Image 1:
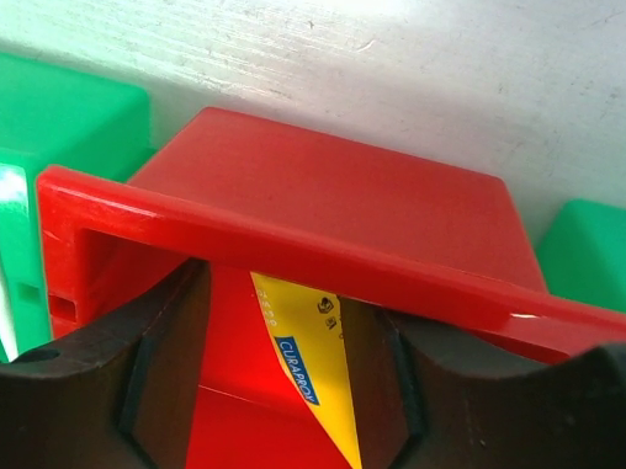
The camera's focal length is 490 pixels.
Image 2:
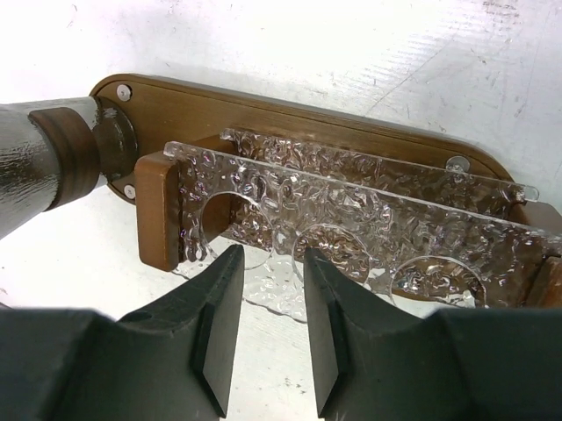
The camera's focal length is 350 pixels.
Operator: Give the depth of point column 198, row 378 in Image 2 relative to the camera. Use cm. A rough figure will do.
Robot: About 7 centimeters
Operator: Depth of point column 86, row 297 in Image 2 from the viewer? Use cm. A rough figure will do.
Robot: About 40 centimeters
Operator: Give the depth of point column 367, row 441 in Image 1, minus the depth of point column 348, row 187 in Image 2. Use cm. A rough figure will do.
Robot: -3 centimeters
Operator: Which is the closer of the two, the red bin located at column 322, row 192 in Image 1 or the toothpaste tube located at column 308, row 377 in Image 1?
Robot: The red bin
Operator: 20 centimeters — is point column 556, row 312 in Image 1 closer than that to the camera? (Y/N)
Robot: Y
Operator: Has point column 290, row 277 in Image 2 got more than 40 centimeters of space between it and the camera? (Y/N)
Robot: N
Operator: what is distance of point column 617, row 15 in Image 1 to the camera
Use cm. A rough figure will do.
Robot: About 13 centimeters
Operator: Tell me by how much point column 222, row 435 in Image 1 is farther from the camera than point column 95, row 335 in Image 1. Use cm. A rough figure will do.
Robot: About 14 centimeters
